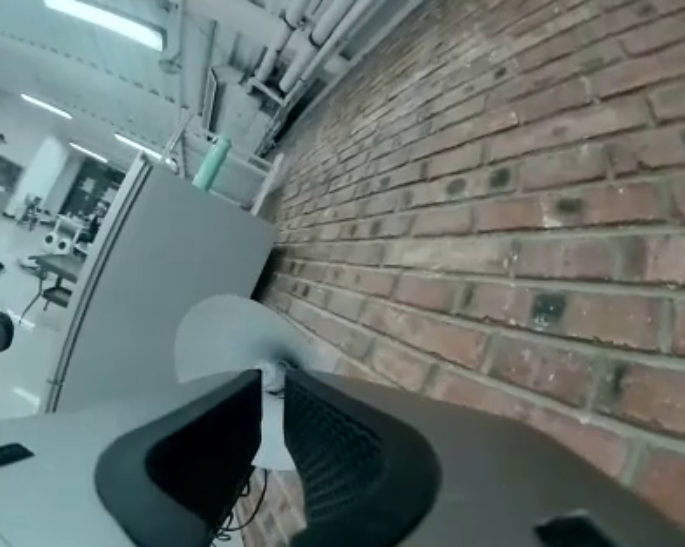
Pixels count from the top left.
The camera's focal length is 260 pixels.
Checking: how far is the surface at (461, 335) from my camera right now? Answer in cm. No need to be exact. ~34 cm
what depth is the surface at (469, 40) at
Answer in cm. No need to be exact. ~49 cm
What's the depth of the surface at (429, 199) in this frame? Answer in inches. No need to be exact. ~19 in
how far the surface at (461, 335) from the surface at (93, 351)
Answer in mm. ~962 mm
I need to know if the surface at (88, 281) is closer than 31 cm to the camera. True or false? false
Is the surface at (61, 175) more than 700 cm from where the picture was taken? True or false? false
